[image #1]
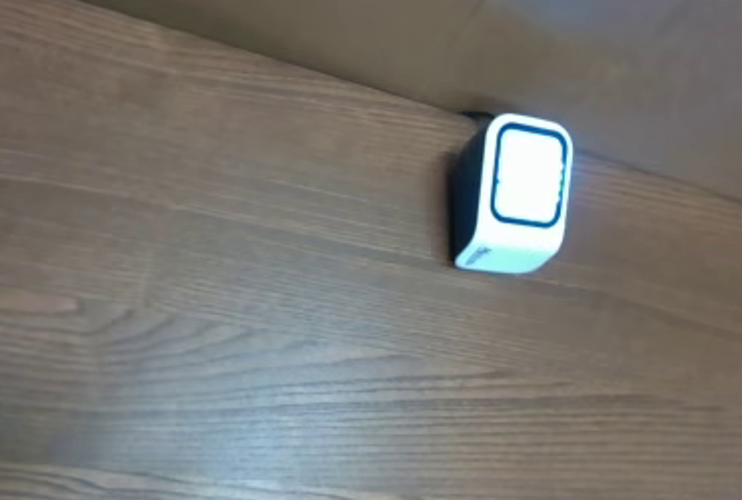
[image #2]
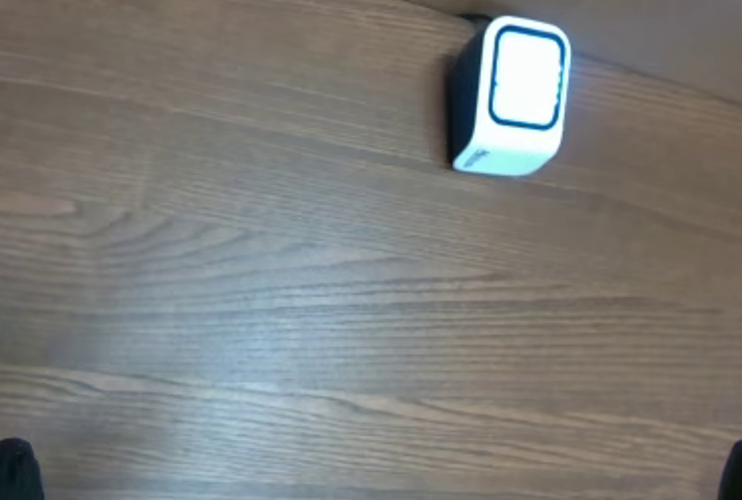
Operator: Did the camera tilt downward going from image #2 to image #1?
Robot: no
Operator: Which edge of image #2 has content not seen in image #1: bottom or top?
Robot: bottom
